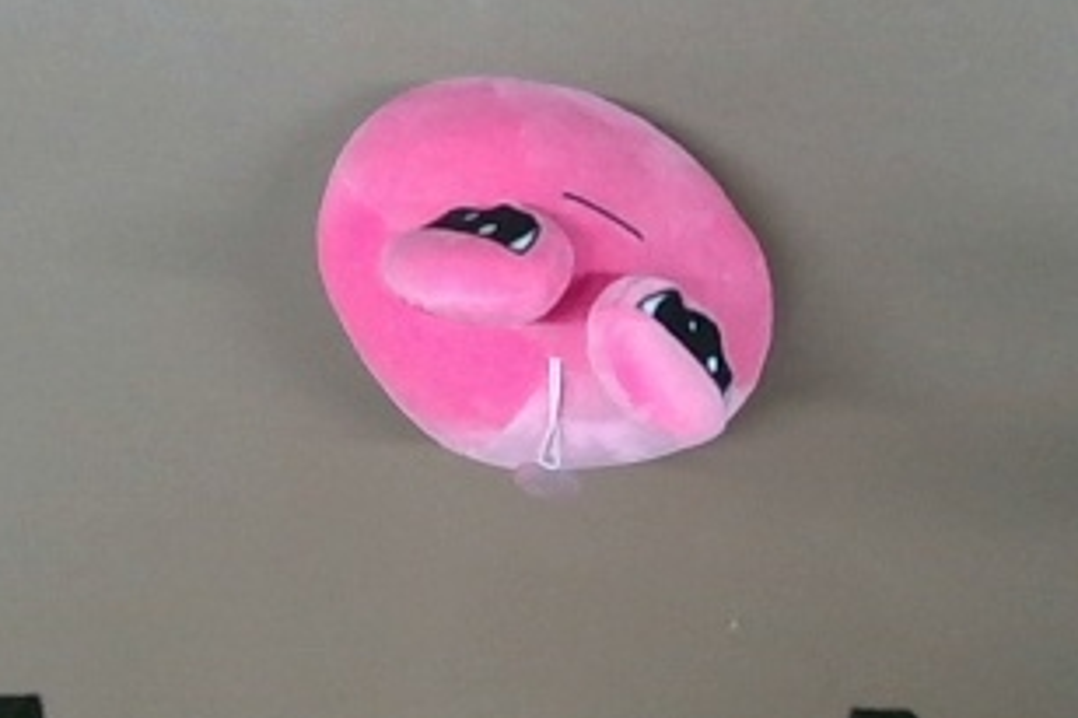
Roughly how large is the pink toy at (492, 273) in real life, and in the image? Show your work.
Physical size ≈ 17.5 cm
Edge pixels: (323, 273), (768, 273)
Apparent size = 768 - 323 = 445 px
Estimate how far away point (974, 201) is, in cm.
58.0
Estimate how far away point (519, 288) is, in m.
0.430
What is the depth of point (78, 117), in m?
0.609
